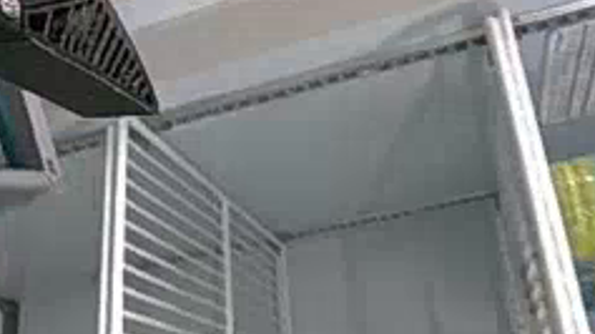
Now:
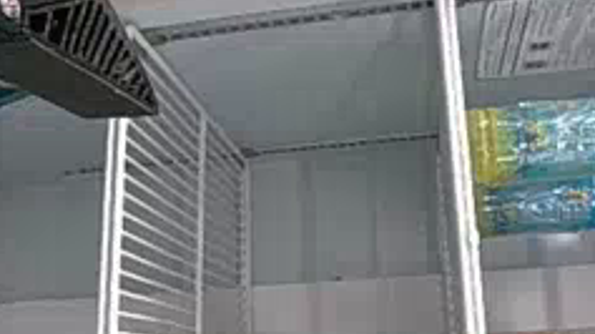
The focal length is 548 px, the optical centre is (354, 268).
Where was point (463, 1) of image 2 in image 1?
[520, 32]
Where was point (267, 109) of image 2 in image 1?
[297, 187]
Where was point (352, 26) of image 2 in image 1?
[385, 81]
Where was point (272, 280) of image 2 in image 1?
out of view
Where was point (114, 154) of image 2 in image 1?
[108, 267]
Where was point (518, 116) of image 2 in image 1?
out of view
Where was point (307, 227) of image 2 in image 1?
[356, 313]
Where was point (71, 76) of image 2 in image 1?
on the gripper
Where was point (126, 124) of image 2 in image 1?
[123, 228]
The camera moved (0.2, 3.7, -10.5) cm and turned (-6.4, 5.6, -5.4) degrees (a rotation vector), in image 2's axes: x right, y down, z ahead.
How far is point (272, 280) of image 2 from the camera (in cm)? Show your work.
In image 1: out of view, so can't triangulate
Estimated depth ≈ 78.5 cm
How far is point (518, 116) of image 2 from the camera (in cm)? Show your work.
In image 1: out of view, so can't triangulate
Estimated depth ≈ 42.6 cm
